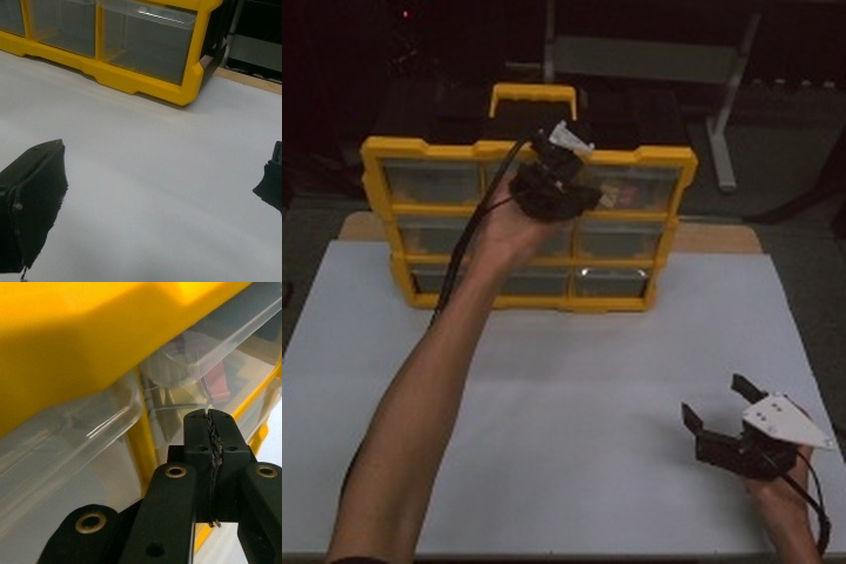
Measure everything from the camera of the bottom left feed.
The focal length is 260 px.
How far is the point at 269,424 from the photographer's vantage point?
0.379m

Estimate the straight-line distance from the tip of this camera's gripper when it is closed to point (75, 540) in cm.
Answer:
7.1

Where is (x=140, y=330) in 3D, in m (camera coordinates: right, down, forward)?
(0.000, -0.016, 0.045)

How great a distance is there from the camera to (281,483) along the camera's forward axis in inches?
2.51

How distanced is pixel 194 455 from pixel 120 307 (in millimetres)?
52

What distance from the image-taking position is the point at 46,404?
1.76 inches

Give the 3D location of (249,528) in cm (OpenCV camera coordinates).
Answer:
(3.1, 3.1, 7.0)

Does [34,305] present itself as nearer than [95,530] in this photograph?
Yes

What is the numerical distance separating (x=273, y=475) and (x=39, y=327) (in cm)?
6.6

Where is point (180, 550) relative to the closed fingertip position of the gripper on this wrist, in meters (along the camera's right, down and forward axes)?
(-0.020, 0.017, -0.062)

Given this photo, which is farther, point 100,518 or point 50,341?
point 100,518

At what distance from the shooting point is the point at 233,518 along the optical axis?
8.1 centimetres

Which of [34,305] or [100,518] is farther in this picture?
[100,518]

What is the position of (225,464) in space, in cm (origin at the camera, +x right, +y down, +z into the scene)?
(2.7, 1.3, 7.7)

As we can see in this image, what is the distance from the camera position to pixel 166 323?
49 millimetres

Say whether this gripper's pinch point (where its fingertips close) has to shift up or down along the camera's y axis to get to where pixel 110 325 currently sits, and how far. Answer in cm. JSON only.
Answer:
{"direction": "up", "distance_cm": 2.3}

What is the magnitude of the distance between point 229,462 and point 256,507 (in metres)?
0.018

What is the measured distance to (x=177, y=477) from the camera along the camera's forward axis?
7.1 centimetres

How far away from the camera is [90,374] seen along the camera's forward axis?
1.70 inches

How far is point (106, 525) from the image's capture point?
59 millimetres

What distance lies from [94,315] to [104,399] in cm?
2.2

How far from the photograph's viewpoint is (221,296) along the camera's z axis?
0.190ft

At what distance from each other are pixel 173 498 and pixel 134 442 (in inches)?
0.94

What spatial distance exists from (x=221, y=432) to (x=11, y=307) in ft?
0.235
